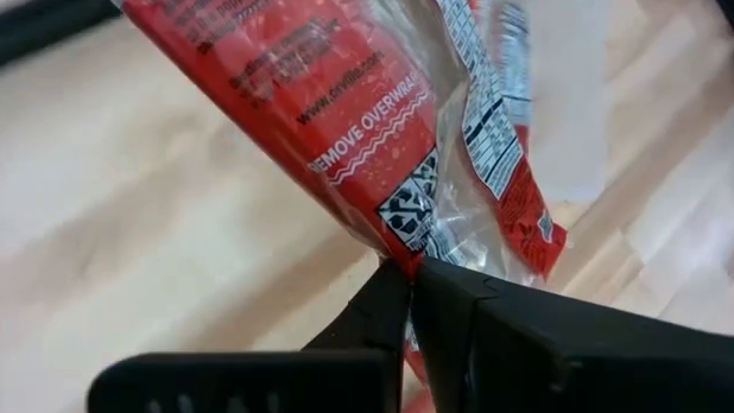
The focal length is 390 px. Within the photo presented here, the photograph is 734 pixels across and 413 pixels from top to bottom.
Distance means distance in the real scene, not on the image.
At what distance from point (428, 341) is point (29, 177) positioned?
28.0cm

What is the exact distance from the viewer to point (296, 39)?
0.10 meters

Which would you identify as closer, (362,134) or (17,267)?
(362,134)

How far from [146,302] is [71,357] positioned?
0.05m

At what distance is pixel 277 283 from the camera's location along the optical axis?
287 mm

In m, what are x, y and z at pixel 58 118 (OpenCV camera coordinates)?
(-0.202, -0.058, 0.251)

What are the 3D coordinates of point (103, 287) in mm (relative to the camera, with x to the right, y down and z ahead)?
(-176, 55, 257)

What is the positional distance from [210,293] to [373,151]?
8.62 inches

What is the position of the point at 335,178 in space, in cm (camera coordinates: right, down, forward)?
(-0.8, -0.7, 9.8)

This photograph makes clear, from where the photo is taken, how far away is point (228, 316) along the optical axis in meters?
0.28

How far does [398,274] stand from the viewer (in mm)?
90

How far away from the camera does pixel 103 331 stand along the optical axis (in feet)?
0.83

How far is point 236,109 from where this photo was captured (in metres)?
0.09

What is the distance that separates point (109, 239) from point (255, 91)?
0.736 ft

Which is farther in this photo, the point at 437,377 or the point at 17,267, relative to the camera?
the point at 17,267

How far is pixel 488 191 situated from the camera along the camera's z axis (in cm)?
13.3

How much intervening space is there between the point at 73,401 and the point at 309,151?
0.863 ft

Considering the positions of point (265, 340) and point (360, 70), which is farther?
point (265, 340)

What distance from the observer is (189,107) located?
27.9cm

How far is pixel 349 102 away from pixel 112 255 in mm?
236

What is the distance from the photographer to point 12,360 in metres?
0.24
